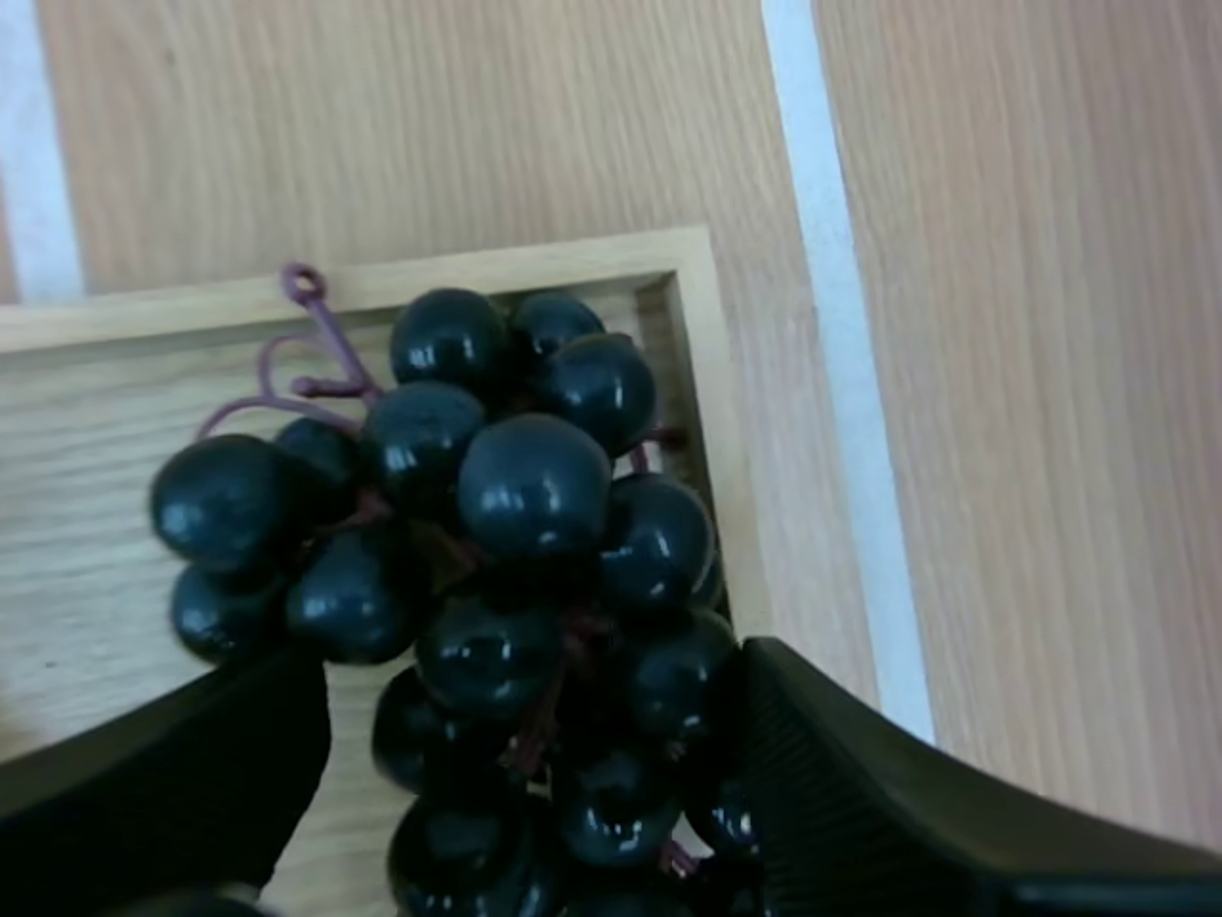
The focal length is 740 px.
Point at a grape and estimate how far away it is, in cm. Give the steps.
Position in the image: (518, 488)
Opposite edges: (457, 488), (610, 488)
Size in the image = 610 - 457 = 153 px
Actual size: about 2.0 cm
Distance = focal length * actual size / size in the image = 740 * 2.0 / 153 = 9.7 cm
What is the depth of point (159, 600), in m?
0.14
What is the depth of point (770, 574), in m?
0.17
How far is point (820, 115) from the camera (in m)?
0.17
